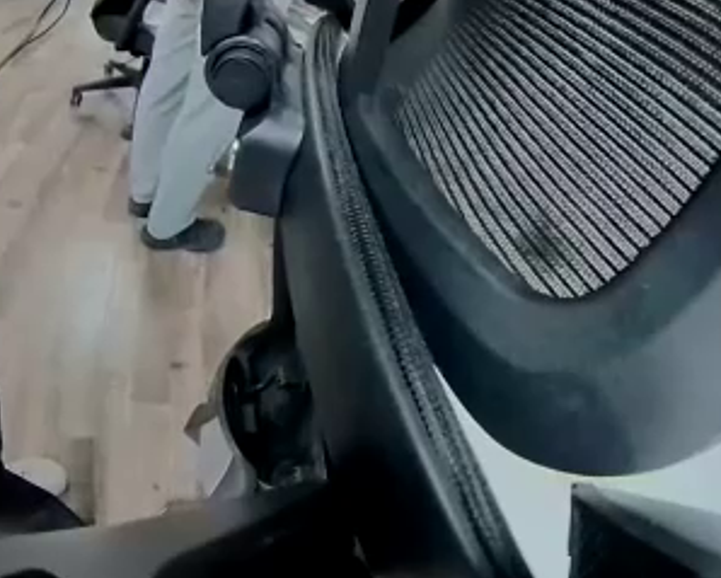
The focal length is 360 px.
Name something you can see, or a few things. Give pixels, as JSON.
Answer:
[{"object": "headrest", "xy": [635, 59]}]

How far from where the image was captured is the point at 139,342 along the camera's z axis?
108.5cm

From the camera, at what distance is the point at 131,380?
1.01m

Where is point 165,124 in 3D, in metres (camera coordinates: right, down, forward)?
(-0.637, -0.513, 1.122)

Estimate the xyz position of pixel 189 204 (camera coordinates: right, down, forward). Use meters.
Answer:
(-0.584, -0.283, 1.249)

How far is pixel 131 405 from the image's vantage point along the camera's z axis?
96.9 cm

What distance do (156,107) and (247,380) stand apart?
109.2cm

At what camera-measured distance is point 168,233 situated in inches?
50.76

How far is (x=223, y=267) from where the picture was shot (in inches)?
53.84

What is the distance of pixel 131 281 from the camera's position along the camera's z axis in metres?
1.19

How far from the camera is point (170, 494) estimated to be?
2.846 feet

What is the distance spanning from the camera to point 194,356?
113.2 cm
